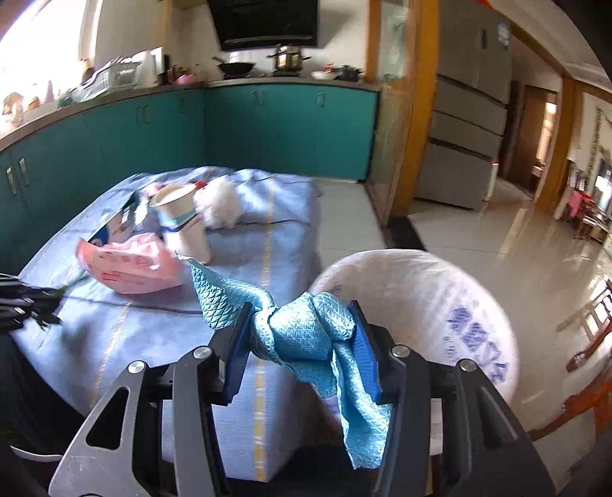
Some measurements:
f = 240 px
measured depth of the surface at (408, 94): 0.873 meters
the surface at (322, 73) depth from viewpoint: 1.317 meters
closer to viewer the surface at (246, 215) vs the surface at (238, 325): the surface at (238, 325)
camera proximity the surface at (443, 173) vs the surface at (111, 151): the surface at (111, 151)
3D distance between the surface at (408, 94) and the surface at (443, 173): 0.806 meters
